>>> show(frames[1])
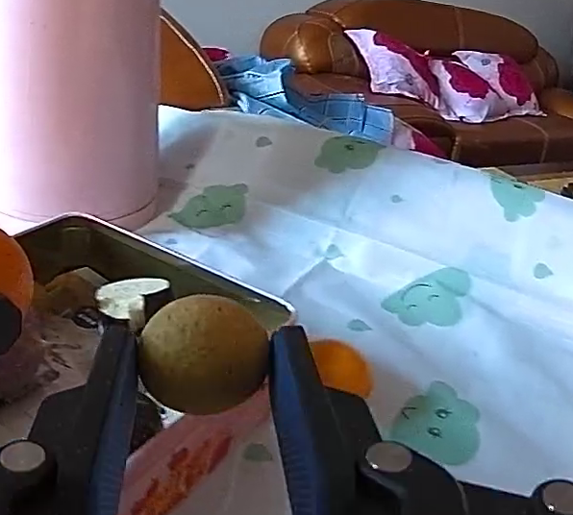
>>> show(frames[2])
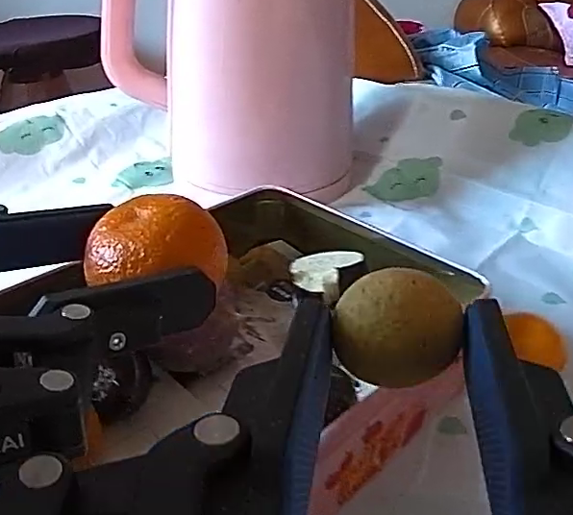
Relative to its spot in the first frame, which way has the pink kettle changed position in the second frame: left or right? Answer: Right.
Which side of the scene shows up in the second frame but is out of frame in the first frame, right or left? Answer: Left.
